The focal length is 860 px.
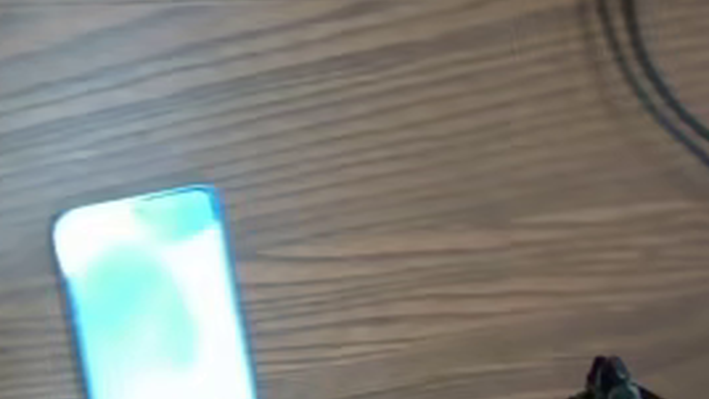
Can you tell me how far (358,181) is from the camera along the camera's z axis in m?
0.437

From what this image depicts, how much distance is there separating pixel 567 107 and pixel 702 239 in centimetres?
11.1

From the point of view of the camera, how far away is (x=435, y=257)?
1.490 ft

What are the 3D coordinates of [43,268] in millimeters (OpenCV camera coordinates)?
(-136, 31, 363)

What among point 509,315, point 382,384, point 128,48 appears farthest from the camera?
point 509,315

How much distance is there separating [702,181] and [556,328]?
131mm

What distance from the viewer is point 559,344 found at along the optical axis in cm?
48.5

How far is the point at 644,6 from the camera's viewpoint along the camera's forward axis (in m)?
0.528

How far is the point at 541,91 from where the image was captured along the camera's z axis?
49.1 cm

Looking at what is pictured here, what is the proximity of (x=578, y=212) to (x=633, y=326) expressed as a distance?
68 mm

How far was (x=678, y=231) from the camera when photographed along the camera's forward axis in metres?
0.527

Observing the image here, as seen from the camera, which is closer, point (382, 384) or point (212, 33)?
point (212, 33)

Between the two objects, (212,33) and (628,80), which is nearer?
(212,33)

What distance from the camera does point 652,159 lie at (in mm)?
522

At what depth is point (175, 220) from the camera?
0.383 m

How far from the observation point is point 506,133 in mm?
479

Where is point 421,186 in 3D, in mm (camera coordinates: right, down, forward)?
(32, -8, 453)

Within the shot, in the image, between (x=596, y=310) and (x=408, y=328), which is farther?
(x=596, y=310)

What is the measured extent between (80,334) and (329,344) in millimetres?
121

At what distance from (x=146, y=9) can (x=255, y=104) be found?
69 mm

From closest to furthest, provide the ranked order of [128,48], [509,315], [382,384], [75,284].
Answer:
1. [75,284]
2. [128,48]
3. [382,384]
4. [509,315]

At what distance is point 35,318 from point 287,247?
4.82 inches

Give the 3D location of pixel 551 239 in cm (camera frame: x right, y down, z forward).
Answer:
(10.0, 1.9, 48.7)
